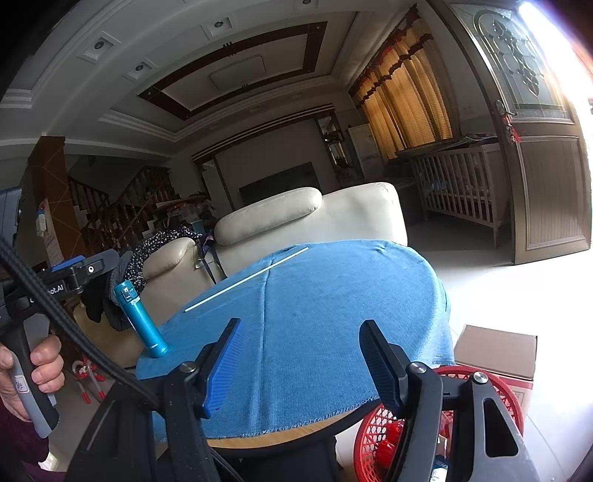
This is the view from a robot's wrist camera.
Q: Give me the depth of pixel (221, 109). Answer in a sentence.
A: The camera is 3.51 m from pixel (221, 109).
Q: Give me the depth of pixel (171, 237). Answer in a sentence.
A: The camera is 1.10 m from pixel (171, 237).
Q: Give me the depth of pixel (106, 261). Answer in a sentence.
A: The camera is 0.15 m from pixel (106, 261).
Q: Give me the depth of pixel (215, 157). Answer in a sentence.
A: The camera is 4.44 m from pixel (215, 157).
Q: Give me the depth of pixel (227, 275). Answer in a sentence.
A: The camera is 1.06 m from pixel (227, 275).
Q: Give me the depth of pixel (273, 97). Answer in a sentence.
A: The camera is 3.52 m from pixel (273, 97).
